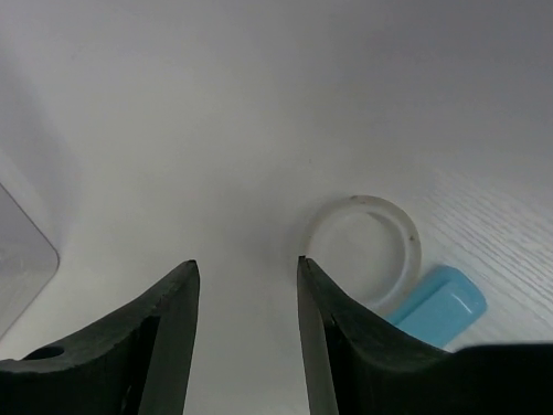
how much behind the point at (401, 0) is the point at (66, 109) Answer: 41 millimetres
Depth to the point at (125, 366), please. Answer: 68 millimetres
Which is nearer to us in this shot, the point at (161, 330) or the point at (464, 16)? Answer: the point at (161, 330)
Estimate the distance between the camera and the point at (301, 65). Answer: 201 millimetres
what is distance of the point at (296, 385) to the camera Answer: 192 millimetres
